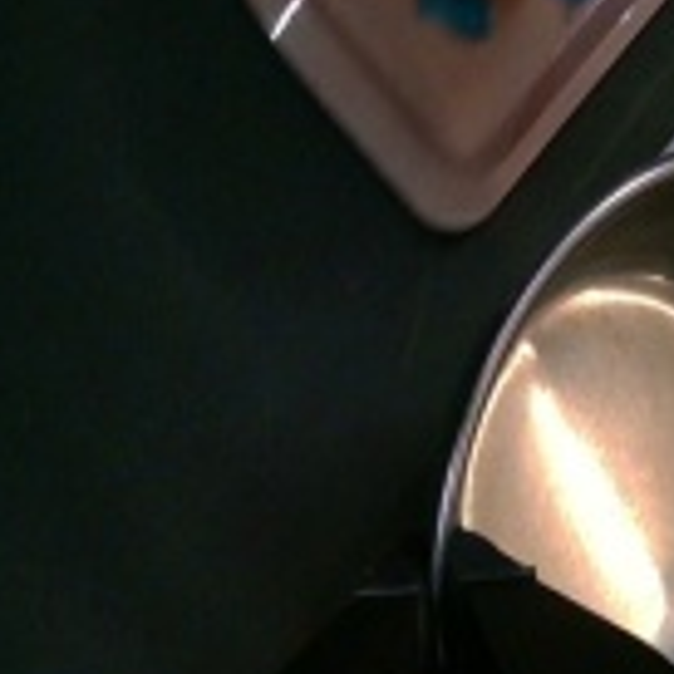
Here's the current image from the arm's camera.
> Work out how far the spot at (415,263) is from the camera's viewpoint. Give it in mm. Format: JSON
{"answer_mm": 227}
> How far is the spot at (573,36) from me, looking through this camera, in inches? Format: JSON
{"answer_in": 8.8}
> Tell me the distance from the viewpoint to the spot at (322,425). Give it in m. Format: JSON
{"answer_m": 0.228}
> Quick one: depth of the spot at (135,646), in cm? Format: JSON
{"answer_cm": 23.1}
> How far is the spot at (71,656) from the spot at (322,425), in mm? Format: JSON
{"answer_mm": 90}
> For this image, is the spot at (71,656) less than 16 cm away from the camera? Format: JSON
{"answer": false}
